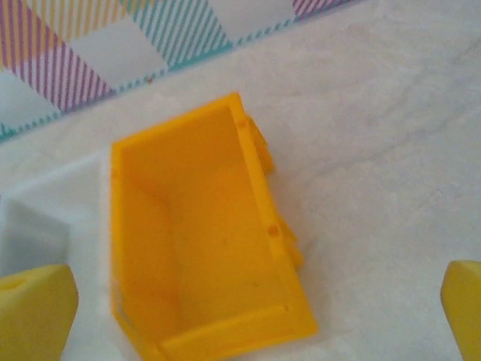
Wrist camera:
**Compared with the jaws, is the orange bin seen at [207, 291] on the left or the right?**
left

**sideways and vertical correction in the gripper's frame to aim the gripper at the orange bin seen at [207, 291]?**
3.9 cm left; 17.0 cm down

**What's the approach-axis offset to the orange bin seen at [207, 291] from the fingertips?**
around 14.9 cm

